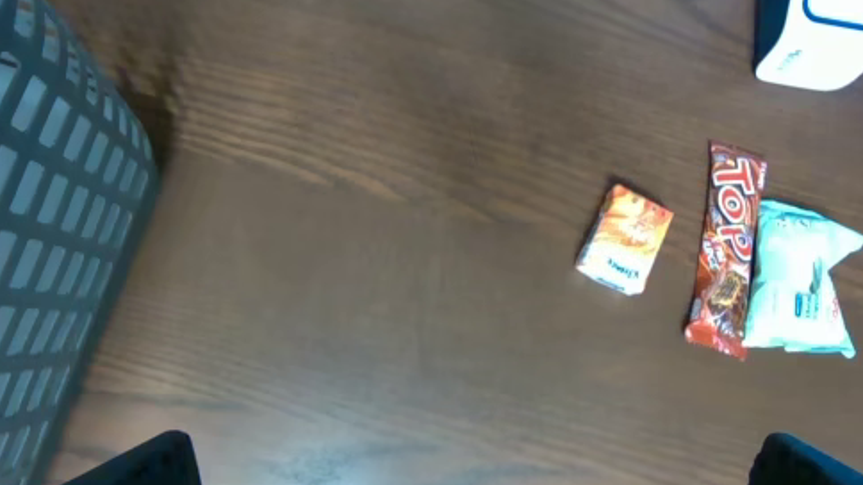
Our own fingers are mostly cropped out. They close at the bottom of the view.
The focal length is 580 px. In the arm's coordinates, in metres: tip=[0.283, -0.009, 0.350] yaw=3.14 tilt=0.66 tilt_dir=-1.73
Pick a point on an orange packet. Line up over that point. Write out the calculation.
Orange packet: pixel (624, 241)
Where the gripper would land: (413, 392)
Error right in the picture ≈ 0.162 m
Error up in the picture ≈ 0.117 m
Picture right, in the arm's axes = (cos(yaw), sin(yaw)) = (cos(3.14), sin(3.14)) = (-1.000, 0.002)
Picture up, in the arm's axes = (-sin(yaw), cos(yaw)) = (-0.002, -1.000)
Move = error right · picture right + error up · picture up = 0.162 · (-1.000, 0.002) + 0.117 · (-0.002, -1.000) = (-0.162, -0.117) m
Goal = tip + move = (0.283, -0.009) + (-0.162, -0.117) = (0.121, -0.126) m
Length of the move = √((-0.162)² + (-0.117)²) = 0.200 m
Lined up before the move (within 0.02 m)? 0.200 ≥ 0.02, so no
